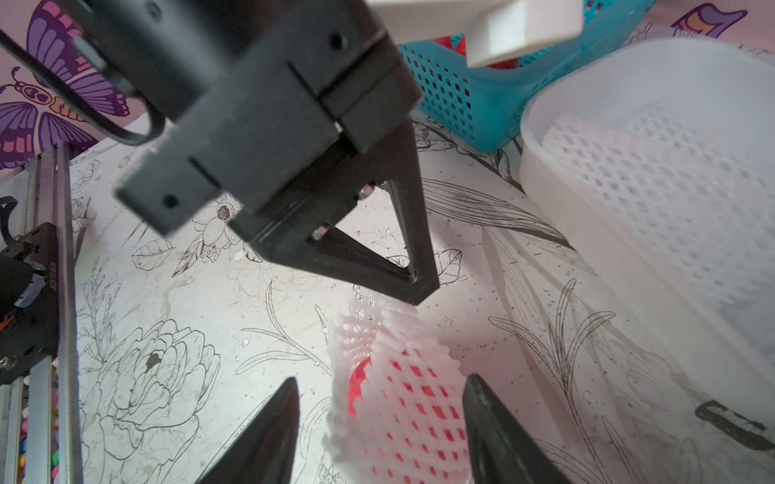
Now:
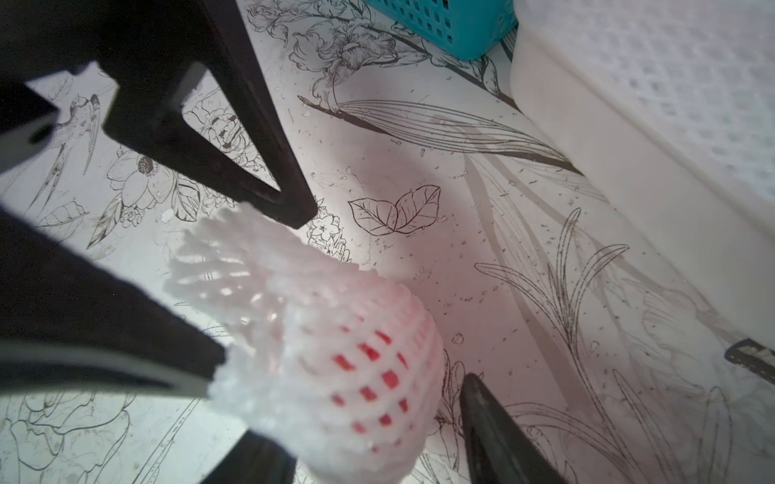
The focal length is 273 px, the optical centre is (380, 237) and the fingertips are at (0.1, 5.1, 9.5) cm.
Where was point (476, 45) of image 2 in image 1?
[493, 142]
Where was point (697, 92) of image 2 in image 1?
[651, 207]
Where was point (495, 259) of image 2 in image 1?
[505, 315]
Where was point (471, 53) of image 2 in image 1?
[489, 147]
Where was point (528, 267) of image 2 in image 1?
[532, 323]
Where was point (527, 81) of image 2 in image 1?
[532, 180]
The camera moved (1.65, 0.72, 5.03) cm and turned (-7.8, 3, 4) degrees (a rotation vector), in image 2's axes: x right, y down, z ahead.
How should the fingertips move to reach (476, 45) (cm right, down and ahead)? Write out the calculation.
Same point in image 1: (493, 142)
Lens distortion: small, but non-square pixels can throw off triangulation
Estimated depth ≈ 20.3 cm
Right of the camera ≈ 7.1 cm
Down from the camera ≈ -13.3 cm
From the fingertips = (right, down, depth) - fingertips = (7.1, -13.3, 20.3) - (0.1, 5.1, 9.5) = (7.0, -18.4, 10.8) cm
Between the fingers? no
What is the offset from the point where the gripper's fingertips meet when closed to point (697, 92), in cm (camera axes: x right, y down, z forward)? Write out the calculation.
Same point in image 1: (651, 207)
Lens distortion: small
Corrected for the turn = (651, 207) rotated by (7.8, -3, -4) degrees = (627, 153)
Disparity in x = 627 - 697 = -70 px
Pixels from centre = 627 - 380 = 247 px
Depth = (focal length · move right - pixels from centre · move ahead) / disparity = (273 · 1.65 - 247 · 5.03) / (-70) = (450.45 - 1242.41) / (-70) = -791.96 / (-70) = 11.3 cm
Right of the camera ≈ 13.2 cm
Down from the camera ≈ -5.6 cm
From the fingertips = (right, down, depth) - fingertips = (13.2, -5.6, 11.3) - (0.1, 5.1, 9.5) = (13.1, -10.7, 1.8) cm
Between the fingers? no
